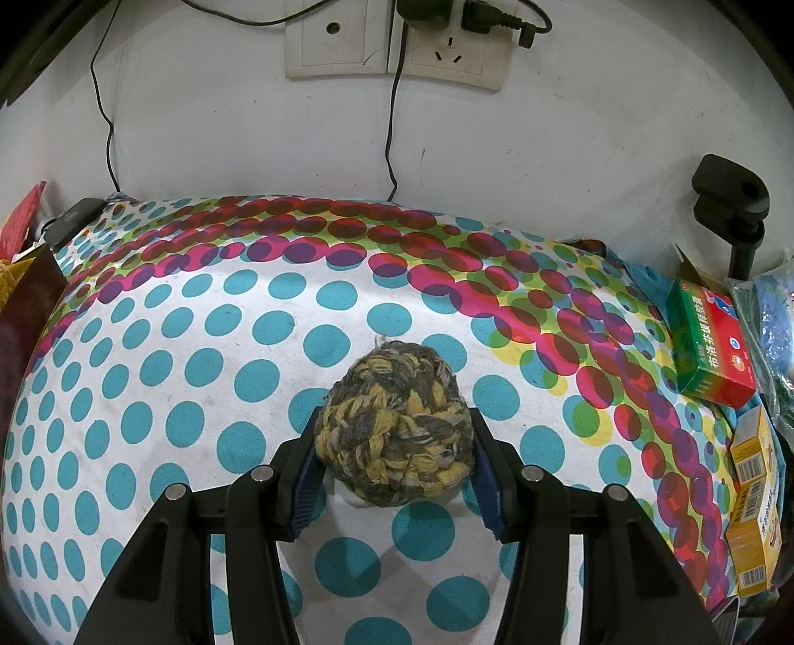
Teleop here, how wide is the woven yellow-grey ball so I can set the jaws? 4.7 cm
